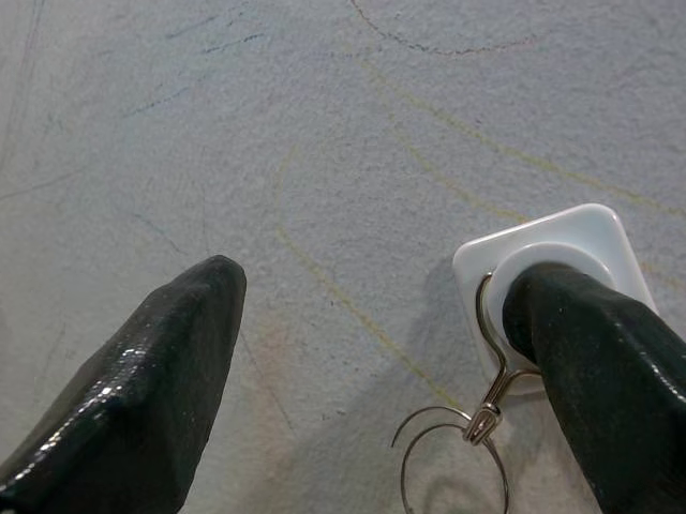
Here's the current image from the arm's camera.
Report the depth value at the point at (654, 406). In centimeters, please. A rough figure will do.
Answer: 6cm
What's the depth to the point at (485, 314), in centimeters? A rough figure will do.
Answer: 11cm
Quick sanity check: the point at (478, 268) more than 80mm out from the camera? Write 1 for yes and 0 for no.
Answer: 1
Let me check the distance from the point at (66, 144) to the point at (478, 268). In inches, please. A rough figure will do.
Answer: 8in
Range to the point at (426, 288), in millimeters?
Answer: 120mm
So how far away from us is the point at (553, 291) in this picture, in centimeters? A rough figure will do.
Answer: 9cm
